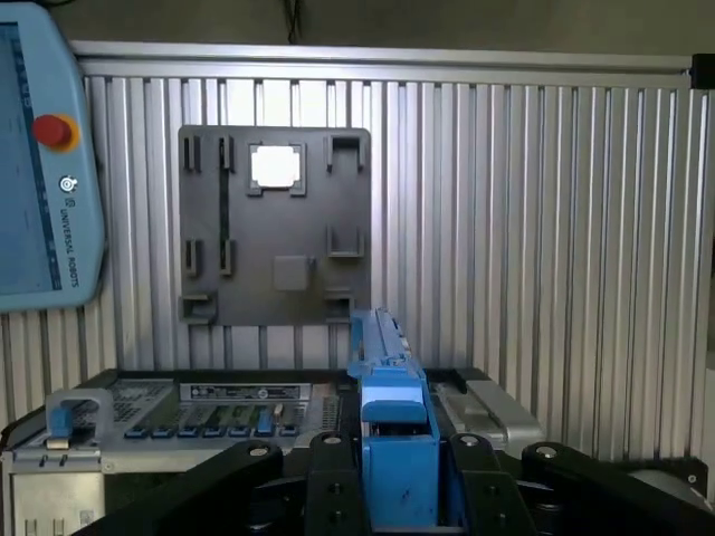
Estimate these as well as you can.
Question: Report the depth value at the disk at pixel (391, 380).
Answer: 12.8 cm

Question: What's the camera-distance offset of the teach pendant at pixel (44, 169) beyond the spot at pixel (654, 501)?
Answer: 35.0 cm

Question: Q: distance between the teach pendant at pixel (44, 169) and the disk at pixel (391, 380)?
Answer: 46.2 cm

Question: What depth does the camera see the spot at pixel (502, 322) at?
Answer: 51.3 cm

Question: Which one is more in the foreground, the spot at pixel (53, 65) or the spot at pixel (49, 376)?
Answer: the spot at pixel (53, 65)

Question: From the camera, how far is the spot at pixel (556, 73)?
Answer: 49.8 cm

